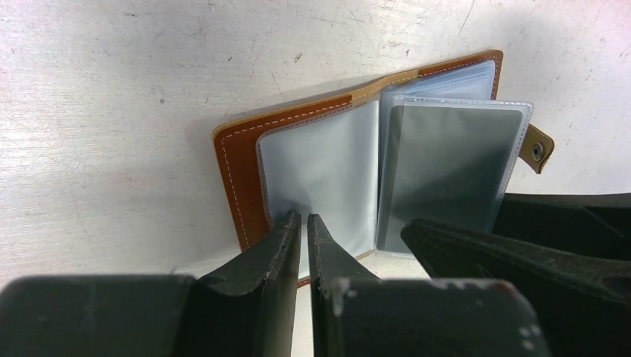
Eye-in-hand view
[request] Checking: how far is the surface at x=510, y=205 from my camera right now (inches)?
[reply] Approximately 6.0in.
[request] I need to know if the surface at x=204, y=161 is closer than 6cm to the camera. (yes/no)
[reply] No.
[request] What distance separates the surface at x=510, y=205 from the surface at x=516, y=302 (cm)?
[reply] Approximately 14.4cm.
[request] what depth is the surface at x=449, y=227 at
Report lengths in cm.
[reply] Approximately 13.8cm.
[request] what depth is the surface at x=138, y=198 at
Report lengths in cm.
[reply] Approximately 12.1cm.
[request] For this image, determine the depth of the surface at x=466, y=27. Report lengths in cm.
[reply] Approximately 15.6cm.
